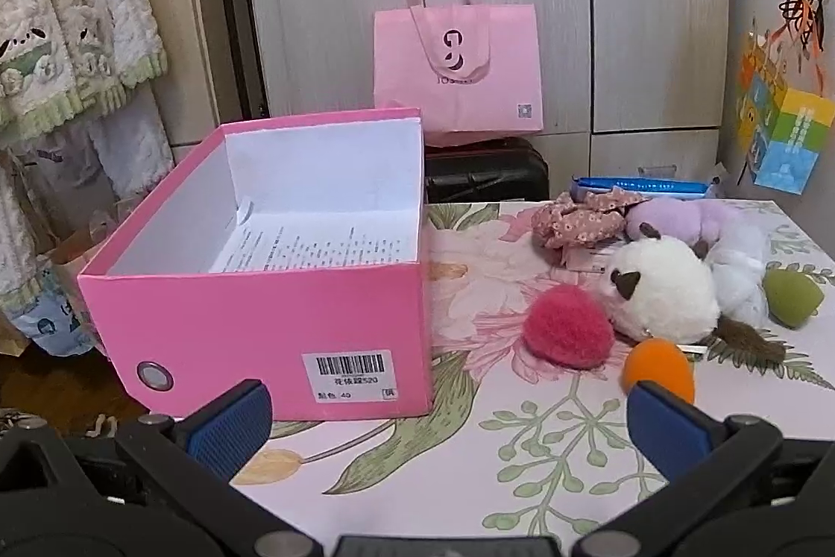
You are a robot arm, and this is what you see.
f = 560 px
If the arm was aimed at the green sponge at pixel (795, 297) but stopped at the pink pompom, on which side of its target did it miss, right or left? left
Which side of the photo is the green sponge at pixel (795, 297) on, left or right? right
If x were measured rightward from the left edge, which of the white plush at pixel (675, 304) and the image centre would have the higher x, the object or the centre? the object
